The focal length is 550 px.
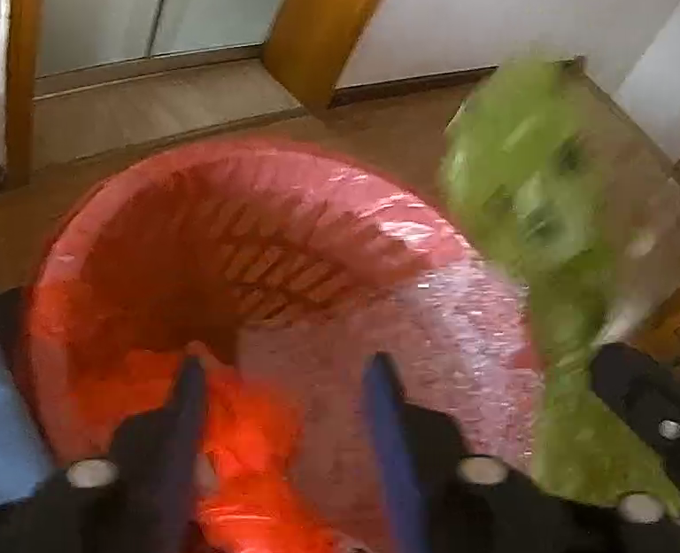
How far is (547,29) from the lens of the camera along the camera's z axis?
97.81 inches

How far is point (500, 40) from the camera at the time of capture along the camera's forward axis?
221.6 cm

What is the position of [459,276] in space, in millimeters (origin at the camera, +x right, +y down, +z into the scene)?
(74, 0, 332)

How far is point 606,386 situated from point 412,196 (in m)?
0.206

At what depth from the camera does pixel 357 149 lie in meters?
1.673

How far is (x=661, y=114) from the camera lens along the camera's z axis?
13.316 feet

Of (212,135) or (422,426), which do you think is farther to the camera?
(212,135)

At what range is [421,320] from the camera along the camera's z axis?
0.348 m

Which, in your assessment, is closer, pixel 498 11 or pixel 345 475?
pixel 345 475

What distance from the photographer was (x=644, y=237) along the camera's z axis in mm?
2304

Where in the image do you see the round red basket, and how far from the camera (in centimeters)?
(149, 281), 31.8 centimeters

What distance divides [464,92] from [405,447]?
2.409m

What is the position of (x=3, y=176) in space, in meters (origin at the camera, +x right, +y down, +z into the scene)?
(-0.721, -0.208, 0.999)

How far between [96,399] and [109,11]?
1.329 m

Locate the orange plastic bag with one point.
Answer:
[264,484]

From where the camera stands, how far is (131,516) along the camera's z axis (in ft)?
0.241

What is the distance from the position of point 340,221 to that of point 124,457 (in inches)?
11.32

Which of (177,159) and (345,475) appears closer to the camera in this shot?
(177,159)

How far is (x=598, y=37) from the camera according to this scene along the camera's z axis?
3.190m
